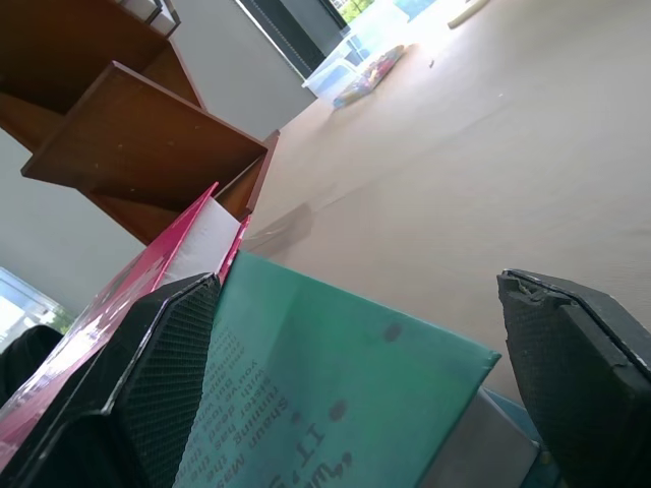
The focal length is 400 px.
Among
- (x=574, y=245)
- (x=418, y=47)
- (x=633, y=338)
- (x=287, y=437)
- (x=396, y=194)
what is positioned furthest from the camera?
(x=418, y=47)

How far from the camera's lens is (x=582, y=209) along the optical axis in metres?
0.142

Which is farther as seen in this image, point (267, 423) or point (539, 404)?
point (267, 423)

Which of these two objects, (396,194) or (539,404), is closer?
(539,404)

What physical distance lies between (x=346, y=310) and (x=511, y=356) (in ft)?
0.132

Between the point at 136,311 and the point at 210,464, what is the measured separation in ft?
0.197

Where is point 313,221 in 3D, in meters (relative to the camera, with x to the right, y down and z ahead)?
(-0.005, -0.018, 0.323)

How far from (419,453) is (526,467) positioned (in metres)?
0.034

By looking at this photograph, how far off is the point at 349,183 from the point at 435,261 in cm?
15.6

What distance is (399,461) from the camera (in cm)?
7.1

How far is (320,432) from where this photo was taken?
0.288 ft

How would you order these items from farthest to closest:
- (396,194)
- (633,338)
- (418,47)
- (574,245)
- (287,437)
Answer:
(418,47) → (396,194) → (574,245) → (287,437) → (633,338)

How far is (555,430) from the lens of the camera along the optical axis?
73 mm

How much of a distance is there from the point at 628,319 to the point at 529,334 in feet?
0.056

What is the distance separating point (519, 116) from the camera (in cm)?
21.4

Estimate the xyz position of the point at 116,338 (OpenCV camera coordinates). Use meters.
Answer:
(-0.035, 0.016, 0.069)

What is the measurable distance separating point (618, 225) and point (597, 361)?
3.48 inches

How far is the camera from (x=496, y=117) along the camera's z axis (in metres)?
0.229

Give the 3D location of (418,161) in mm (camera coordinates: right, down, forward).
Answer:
(64, -53, 261)

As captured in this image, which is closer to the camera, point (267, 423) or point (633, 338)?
point (633, 338)

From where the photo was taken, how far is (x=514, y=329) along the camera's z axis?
0.282 feet

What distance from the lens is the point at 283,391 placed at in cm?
10.6

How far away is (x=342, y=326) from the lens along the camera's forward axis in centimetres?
10.4
